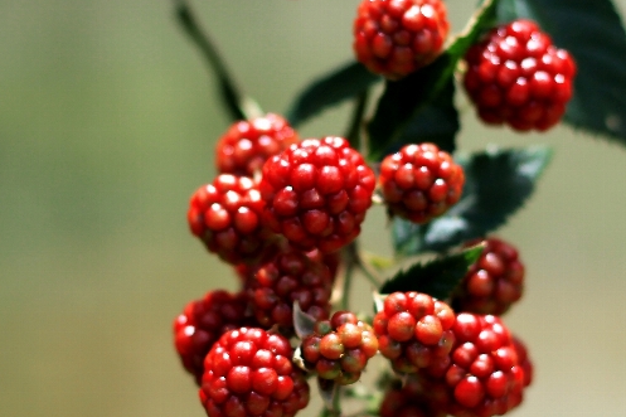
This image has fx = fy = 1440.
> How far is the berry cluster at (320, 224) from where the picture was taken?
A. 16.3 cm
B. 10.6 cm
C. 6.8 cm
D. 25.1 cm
A
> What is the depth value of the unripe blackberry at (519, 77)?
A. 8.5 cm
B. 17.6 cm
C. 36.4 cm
B
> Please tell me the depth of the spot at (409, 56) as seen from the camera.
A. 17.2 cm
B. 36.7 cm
A
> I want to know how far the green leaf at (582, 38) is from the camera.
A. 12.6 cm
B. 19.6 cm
B
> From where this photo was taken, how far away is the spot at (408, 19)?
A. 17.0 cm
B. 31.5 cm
A
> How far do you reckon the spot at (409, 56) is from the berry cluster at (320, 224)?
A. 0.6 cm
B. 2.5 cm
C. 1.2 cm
B
